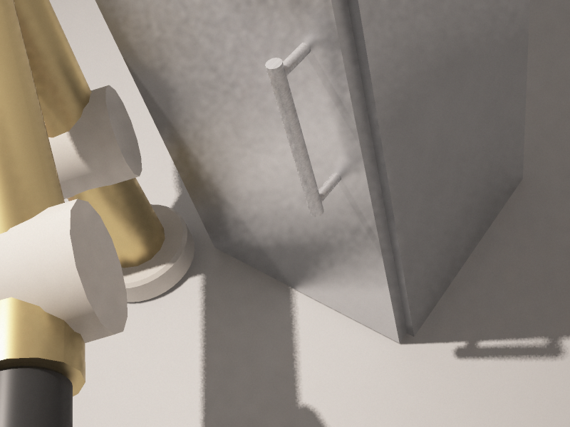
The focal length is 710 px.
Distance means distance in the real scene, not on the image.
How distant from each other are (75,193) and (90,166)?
45mm

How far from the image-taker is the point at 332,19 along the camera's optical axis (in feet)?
1.37

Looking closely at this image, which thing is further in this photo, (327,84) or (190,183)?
(190,183)

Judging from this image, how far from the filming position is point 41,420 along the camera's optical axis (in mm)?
393

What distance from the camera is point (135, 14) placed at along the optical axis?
558 millimetres

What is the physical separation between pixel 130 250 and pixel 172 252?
1.87 inches

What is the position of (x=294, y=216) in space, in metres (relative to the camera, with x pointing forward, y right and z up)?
(0.639, 0.009, -0.003)

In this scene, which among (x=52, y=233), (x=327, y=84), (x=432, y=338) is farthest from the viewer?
(x=432, y=338)

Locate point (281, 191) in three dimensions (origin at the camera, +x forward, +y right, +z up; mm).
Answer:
(620, -3, 19)

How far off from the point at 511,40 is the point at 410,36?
18.9cm

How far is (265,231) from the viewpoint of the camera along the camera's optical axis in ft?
2.31

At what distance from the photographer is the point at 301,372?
0.70 m

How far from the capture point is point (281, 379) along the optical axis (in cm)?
70.1

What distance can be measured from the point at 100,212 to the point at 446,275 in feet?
1.16

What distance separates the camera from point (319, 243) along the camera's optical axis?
25.45 inches

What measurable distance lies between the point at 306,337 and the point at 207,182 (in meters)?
0.19

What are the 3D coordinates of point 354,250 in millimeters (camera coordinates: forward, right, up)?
(613, 60, -32)

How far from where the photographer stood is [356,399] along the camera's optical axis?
26.35 inches

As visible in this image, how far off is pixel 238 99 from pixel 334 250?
0.554 feet

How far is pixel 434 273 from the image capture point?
0.68 meters

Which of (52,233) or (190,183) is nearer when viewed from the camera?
(52,233)

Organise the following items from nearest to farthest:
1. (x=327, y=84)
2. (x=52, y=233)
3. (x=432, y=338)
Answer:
1. (x=52, y=233)
2. (x=327, y=84)
3. (x=432, y=338)

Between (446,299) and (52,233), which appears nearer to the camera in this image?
(52,233)
